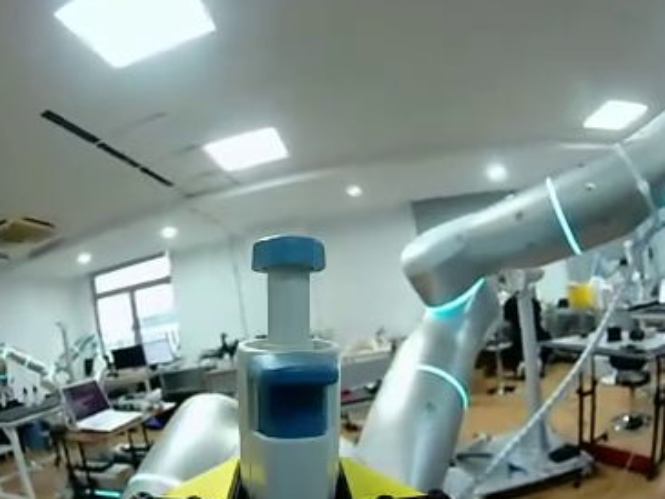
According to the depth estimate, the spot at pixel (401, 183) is 15.3 feet from the camera.
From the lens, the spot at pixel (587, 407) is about 8.7 feet away.
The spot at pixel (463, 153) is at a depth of 12.8 feet.
